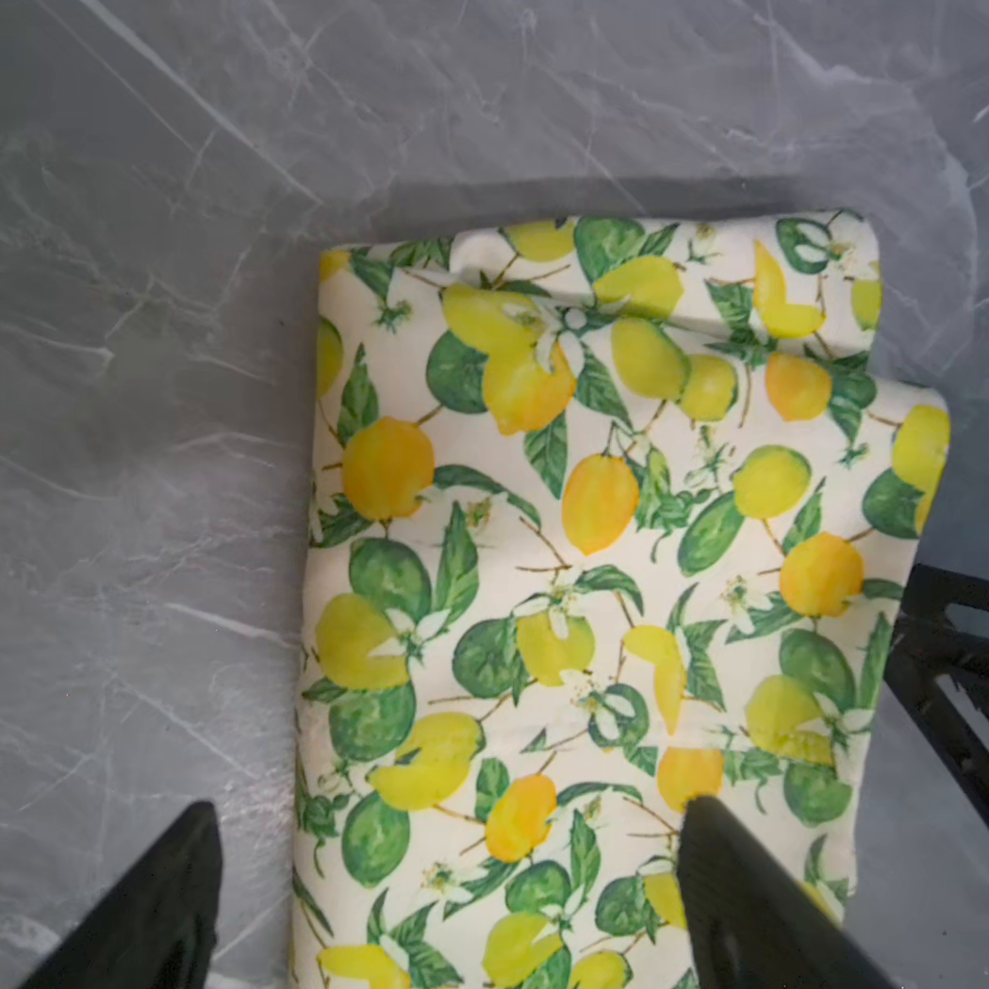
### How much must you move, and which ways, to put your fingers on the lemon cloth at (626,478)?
right: 4.5 centimetres / up: 1.4 centimetres / forward: 8.3 centimetres

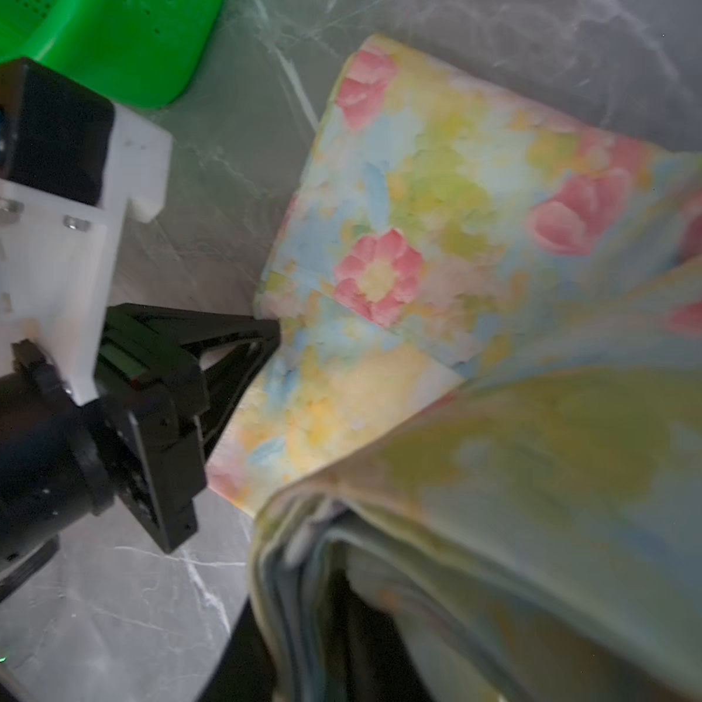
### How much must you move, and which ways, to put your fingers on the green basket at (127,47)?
left: 8.8 centimetres / up: 12.0 centimetres / forward: 17.0 centimetres

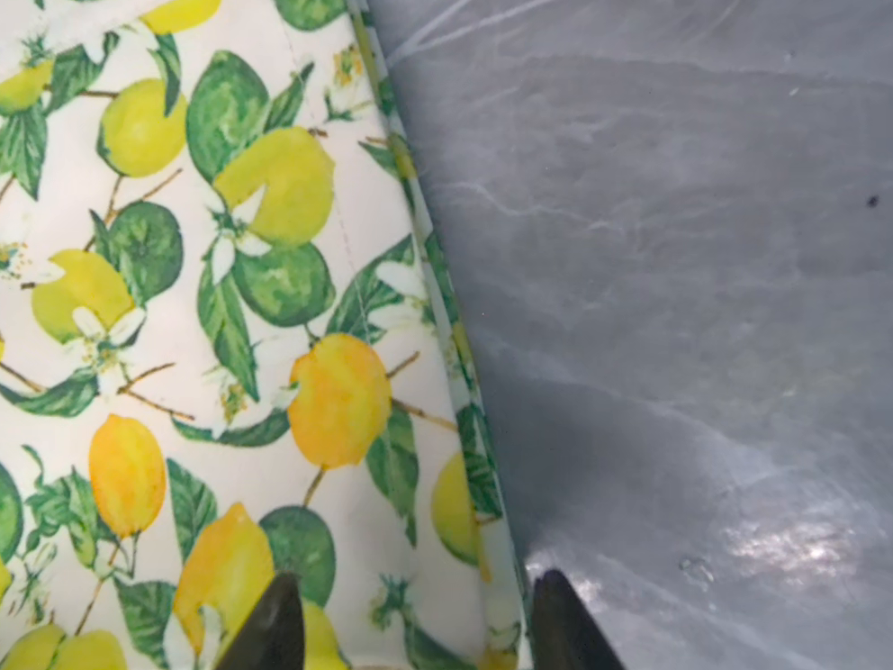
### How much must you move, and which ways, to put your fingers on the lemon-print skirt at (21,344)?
left: 8.8 centimetres / up: 0.9 centimetres / forward: 5.4 centimetres

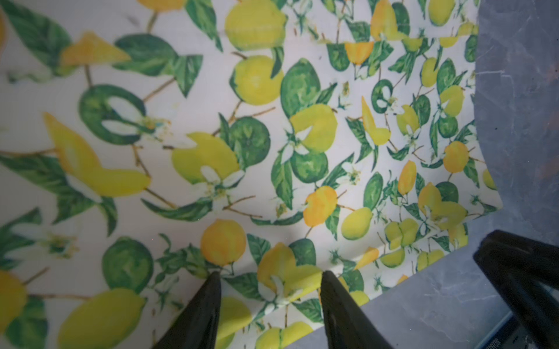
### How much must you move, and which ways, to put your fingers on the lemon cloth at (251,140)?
left: 0.8 centimetres / up: 6.1 centimetres / forward: 2.0 centimetres

